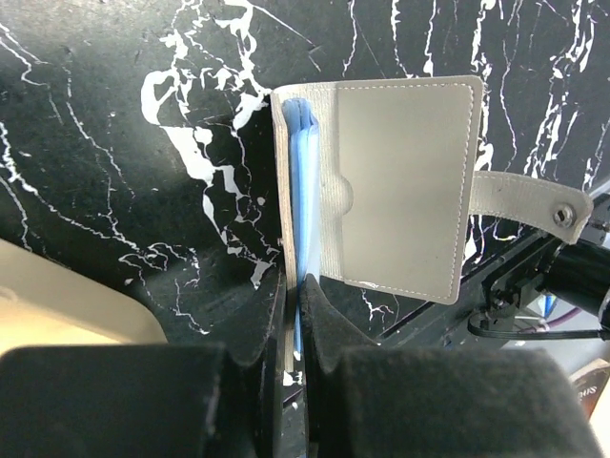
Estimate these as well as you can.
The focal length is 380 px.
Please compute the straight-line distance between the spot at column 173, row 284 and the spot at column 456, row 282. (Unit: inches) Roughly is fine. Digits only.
5
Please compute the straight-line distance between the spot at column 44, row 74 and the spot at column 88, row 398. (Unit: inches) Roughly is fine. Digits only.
5
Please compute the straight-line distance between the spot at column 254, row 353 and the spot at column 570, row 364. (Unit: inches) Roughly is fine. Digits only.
26
